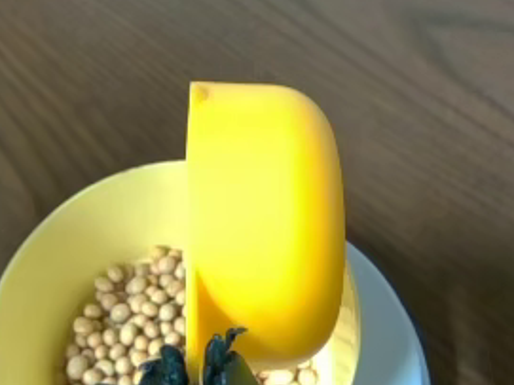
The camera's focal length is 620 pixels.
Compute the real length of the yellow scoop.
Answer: 5.5 cm.
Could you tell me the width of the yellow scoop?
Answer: 2.9 cm.
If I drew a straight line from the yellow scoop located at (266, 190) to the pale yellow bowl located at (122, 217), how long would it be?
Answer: 13.3 cm.
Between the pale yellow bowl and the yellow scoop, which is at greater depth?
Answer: The pale yellow bowl.
